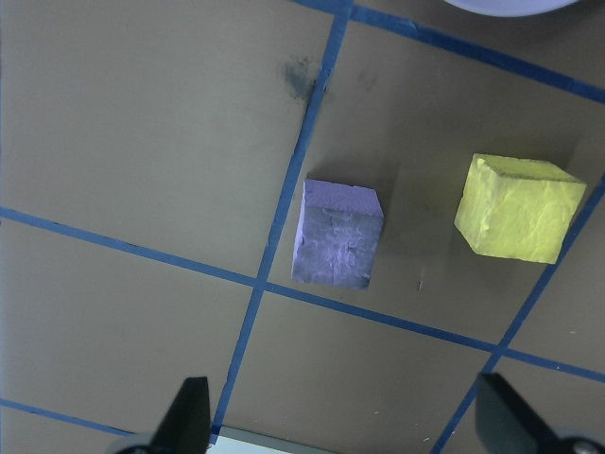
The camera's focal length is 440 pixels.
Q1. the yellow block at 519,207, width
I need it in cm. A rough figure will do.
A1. 8 cm

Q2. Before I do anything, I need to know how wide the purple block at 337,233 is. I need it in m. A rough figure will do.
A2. 0.06 m

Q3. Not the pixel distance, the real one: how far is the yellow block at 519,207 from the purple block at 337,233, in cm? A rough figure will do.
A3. 13 cm

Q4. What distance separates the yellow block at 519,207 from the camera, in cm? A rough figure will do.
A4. 30 cm

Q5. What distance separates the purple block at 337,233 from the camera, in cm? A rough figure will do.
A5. 31 cm

